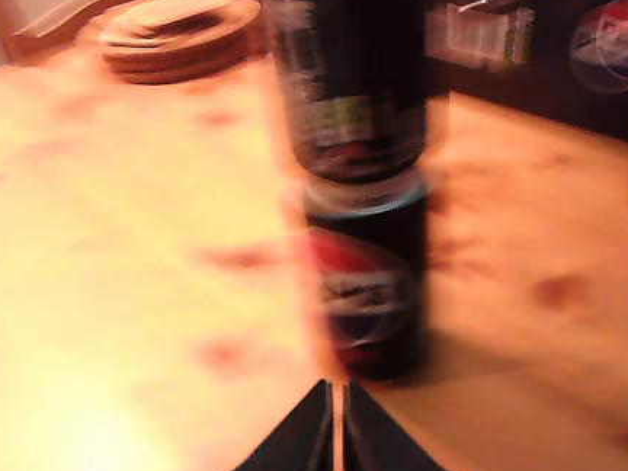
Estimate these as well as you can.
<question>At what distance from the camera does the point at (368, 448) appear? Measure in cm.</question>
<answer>Roughly 10.2 cm from the viewpoint.</answer>
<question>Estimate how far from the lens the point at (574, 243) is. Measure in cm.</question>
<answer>38.8 cm or so.</answer>
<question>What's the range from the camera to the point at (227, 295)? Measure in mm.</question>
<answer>I'd estimate 398 mm.</answer>
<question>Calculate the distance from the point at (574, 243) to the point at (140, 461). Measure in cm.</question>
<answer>Roughly 26.9 cm in a straight line.</answer>
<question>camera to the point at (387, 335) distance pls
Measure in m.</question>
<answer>0.298 m.</answer>
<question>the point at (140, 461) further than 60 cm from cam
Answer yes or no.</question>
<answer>No</answer>
